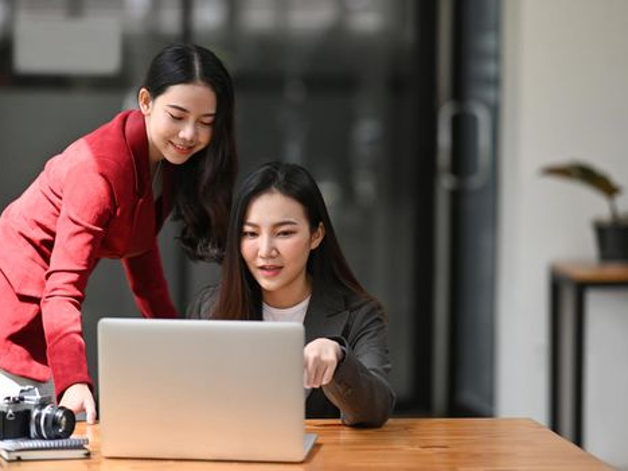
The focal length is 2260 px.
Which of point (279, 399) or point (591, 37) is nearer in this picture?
point (279, 399)

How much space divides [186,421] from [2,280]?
1.11m

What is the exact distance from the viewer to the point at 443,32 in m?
9.29

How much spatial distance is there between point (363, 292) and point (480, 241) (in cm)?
463

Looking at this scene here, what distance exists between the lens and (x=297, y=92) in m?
9.27

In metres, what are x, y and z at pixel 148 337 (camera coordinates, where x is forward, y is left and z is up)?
(3.52, 0.26, -0.16)

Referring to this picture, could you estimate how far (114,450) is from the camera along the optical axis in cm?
364

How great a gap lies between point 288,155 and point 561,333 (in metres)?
1.43

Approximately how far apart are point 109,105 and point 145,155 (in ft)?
14.5

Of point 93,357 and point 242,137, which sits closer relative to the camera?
point 93,357

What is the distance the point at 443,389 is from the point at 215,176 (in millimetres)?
4944

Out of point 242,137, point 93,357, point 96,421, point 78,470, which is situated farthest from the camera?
point 242,137

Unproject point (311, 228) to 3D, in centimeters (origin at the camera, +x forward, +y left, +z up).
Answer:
(443, 1, 1)

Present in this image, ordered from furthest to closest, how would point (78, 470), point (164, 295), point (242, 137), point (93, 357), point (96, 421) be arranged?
point (242, 137) > point (93, 357) > point (164, 295) > point (96, 421) > point (78, 470)

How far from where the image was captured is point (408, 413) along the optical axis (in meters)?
9.52

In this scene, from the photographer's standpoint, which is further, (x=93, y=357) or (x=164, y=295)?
(x=93, y=357)

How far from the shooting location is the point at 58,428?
3.71 meters

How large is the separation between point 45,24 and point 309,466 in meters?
5.43

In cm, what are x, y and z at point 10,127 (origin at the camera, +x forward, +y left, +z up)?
(886, 119, 43)

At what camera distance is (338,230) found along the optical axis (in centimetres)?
938

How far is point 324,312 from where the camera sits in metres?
4.43

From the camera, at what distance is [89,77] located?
349 inches

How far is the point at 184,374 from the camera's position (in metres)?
3.54
